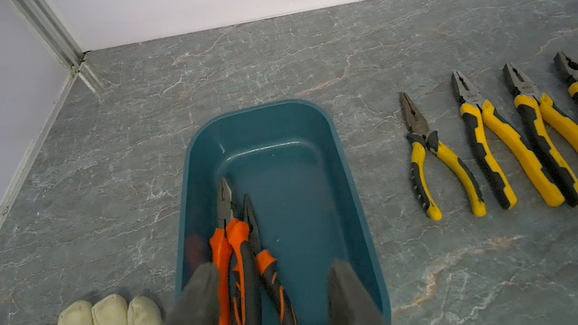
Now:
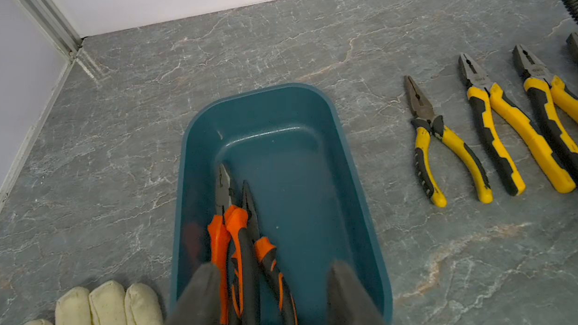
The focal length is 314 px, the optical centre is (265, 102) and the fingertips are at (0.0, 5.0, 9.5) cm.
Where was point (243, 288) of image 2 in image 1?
[244, 301]
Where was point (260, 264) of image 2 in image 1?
[261, 277]
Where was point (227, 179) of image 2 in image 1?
[229, 193]
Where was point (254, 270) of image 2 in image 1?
[255, 283]
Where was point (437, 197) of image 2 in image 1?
[433, 211]
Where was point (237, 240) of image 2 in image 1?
[239, 253]
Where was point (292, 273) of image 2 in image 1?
[293, 286]
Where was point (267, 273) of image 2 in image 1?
[268, 286]
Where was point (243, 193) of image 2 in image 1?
[244, 207]
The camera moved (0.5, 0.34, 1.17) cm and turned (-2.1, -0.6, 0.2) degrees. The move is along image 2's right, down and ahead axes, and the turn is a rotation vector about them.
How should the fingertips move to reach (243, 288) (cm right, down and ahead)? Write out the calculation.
Match in image 1: (244, 301)
Lens distortion: small
Corrected for the turn = (244, 301) rotated by (2.1, 0.6, -0.2) degrees = (248, 285)
Disparity in x = 248 - 243 = 5 px, too small to triangulate
Depth by eye ≈ 26.7 cm
Right of the camera ≈ -2.0 cm
Down from the camera ≈ 14.8 cm
From the fingertips = (right, down, depth) - fingertips = (-2.0, 14.8, 26.7) - (0.0, 5.0, 9.5) = (-2.0, 9.8, 17.2) cm
Between the fingers? no
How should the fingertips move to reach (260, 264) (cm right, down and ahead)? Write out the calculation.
Match in image 1: (261, 277)
Lens distortion: small
Corrected for the turn = (261, 277) rotated by (2.1, 0.6, -0.2) degrees = (265, 262)
Disparity in x = 265 - 260 = 5 px, too small to triangulate
Depth by eye ≈ 29.1 cm
Right of the camera ≈ -0.5 cm
Down from the camera ≈ 14.0 cm
From the fingertips = (right, down, depth) - fingertips = (-0.5, 14.0, 29.1) - (0.0, 5.0, 9.5) = (-0.5, 9.0, 19.6) cm
Between the fingers? no
